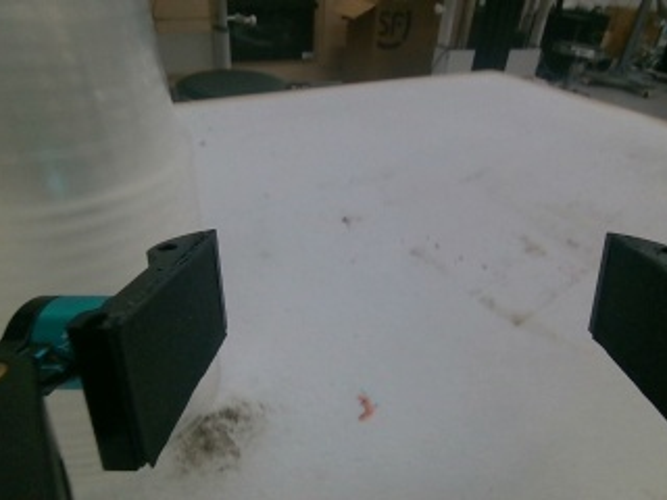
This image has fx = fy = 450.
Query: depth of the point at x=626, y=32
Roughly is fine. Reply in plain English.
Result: The point at x=626, y=32 appears at a camera distance of 362 cm.
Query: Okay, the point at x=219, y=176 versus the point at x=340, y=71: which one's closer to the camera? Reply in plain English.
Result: Depth-wise, of the point at x=219, y=176 and the point at x=340, y=71, the nearer is the point at x=219, y=176.
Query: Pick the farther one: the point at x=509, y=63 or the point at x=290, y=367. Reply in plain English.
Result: Of the pair the point at x=509, y=63 and the point at x=290, y=367, the one farther out is the point at x=509, y=63.
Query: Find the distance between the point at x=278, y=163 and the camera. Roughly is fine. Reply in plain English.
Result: The z-distance from the camera to the point at x=278, y=163 is 35 cm.
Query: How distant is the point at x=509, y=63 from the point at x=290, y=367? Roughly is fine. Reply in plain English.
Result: Measured in 3D, the distance from the point at x=290, y=367 to the point at x=509, y=63 is 264 cm.
